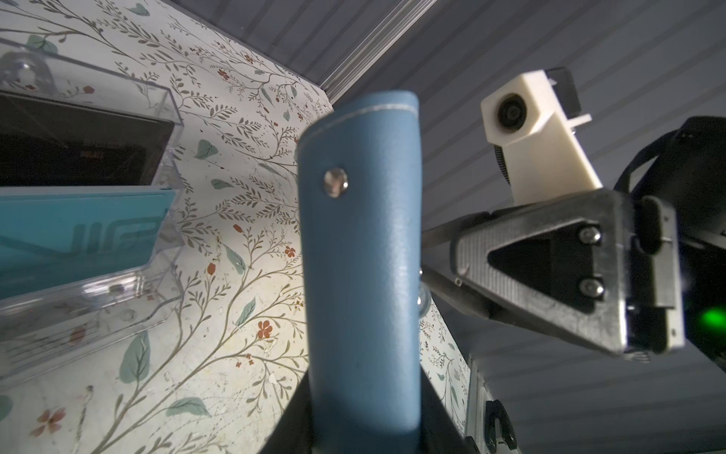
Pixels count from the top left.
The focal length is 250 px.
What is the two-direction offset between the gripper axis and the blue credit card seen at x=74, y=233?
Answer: 0.131 m to the left, 0.033 m up
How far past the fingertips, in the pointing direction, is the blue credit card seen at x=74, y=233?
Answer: about 0.043 m
